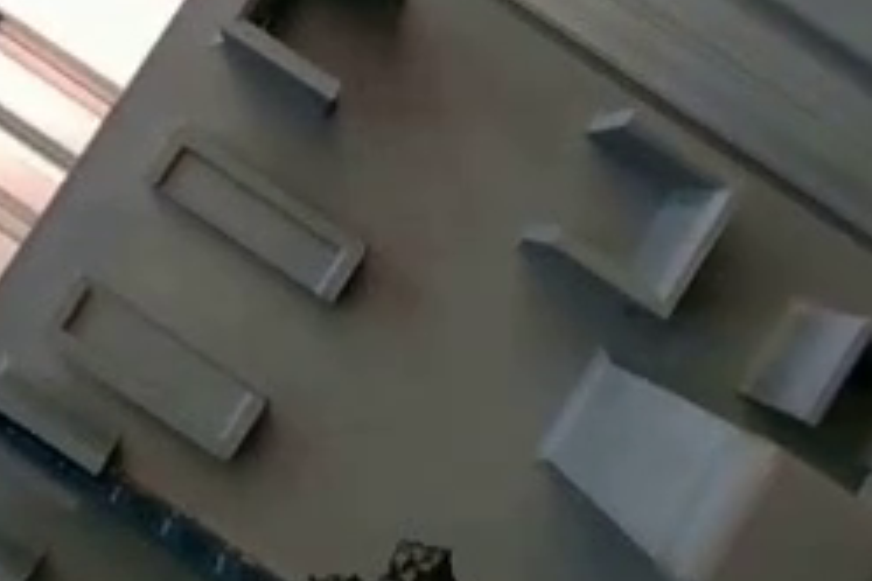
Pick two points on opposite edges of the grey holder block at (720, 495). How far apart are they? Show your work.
Physical size: about 2.6 cm
Endpoints: (669, 575), (756, 440)
Size in the image = sqrt((756 - 669)^2 + (575 - 440)^2) = 161 px
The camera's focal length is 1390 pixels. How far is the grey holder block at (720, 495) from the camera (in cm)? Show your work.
Depth = focal length * physical size / size in the image = 1390 * 2.6 / 161 = 22.4 cm
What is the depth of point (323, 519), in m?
0.357
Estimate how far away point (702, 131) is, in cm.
37.0
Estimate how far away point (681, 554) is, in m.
0.226
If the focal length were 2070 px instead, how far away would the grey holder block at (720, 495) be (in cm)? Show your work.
Depth = focal length * physical size / size in the image = 2070 * 2.6 / 161 = 33.4 cm
